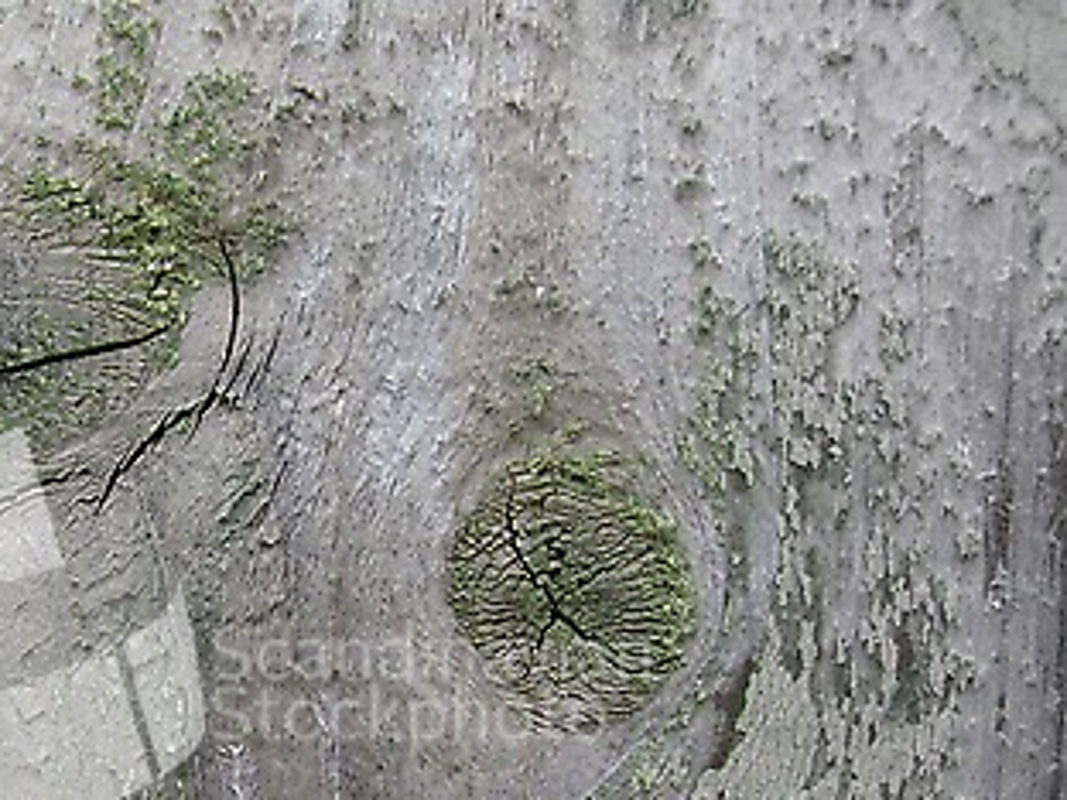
**Give the depth of the round wood knot located at (572, 589) relative to the camera. No need to be exact.**
28 centimeters.

**The round wood knot located at (572, 589) is how far from the spot at (244, 189)? No need to be exact.**
5 centimeters.

**What distance is the spot at (244, 189) from the camera at? No need to be exact.**
28 centimeters.

**Give me the depth of the spot at (76, 449). No need to be exact.**
28 centimeters.

**Does the gap between the lens and the spot at (292, 200) exceed 50 centimeters?**
No.

**From the camera, how far is the spot at (853, 381)? No need to be exact.**
28 centimeters.

